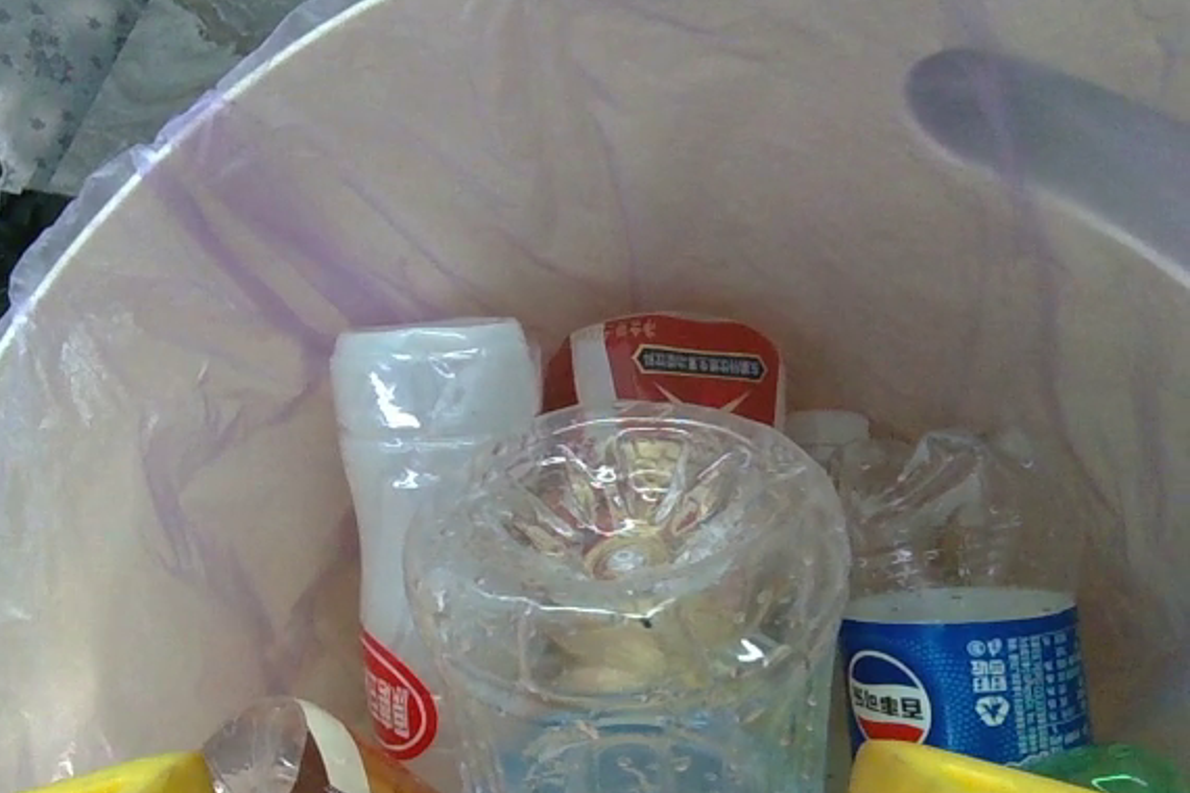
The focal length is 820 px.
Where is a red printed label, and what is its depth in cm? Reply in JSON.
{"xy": [403, 712], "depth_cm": 21.6}
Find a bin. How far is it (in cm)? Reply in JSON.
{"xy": [905, 174], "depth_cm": 17.3}
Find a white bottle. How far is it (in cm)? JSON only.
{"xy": [426, 393], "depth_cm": 20.5}
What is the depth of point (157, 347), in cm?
18.9
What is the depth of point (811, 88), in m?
0.17
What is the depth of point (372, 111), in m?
0.18
